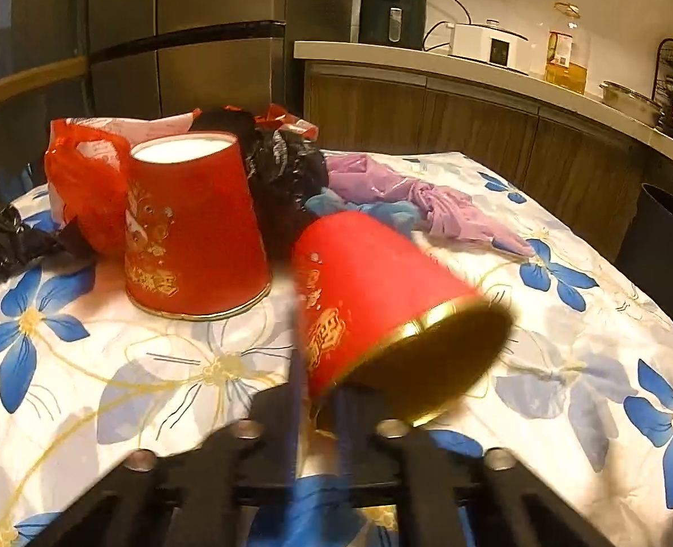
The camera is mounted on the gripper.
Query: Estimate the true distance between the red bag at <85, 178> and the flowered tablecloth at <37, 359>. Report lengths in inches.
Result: 3.7
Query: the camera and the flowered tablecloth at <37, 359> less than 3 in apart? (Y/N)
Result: N
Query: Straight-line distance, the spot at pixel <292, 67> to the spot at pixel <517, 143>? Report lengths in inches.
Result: 24.2
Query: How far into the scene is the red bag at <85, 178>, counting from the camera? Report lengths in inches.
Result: 5.3
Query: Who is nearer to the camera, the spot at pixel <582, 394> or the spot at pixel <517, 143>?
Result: spot at pixel <582, 394>
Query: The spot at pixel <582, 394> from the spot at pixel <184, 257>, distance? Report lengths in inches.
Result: 8.8
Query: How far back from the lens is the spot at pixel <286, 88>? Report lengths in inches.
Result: 31.7
